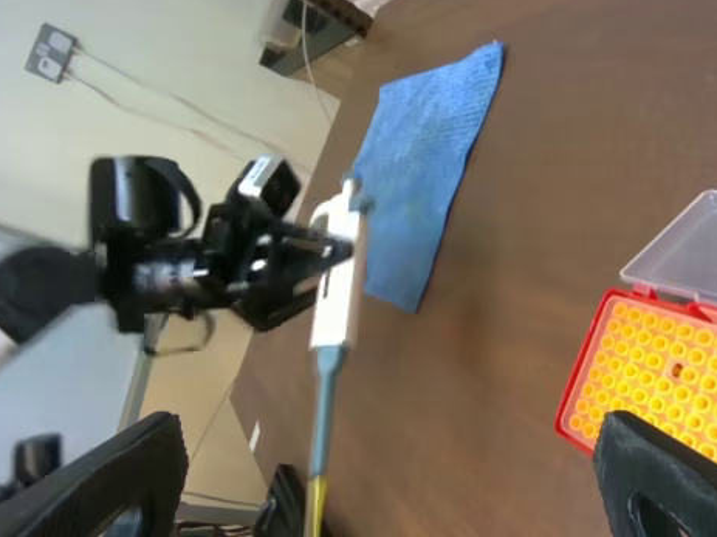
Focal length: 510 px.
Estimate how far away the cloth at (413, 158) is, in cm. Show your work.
Real span ≈ 30.3 cm
Opposite edges: (366, 292), (446, 66)
Span in pixels = sqrt((446 - 366)^2 + (292 - 66)^2) = 240 px
Distance from the camera = focal length * real span / span in pixels = 510 * 30.3 / 240 = 64.4 cm
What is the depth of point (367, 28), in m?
1.038
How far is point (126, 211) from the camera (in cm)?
40.6
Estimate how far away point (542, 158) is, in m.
0.440
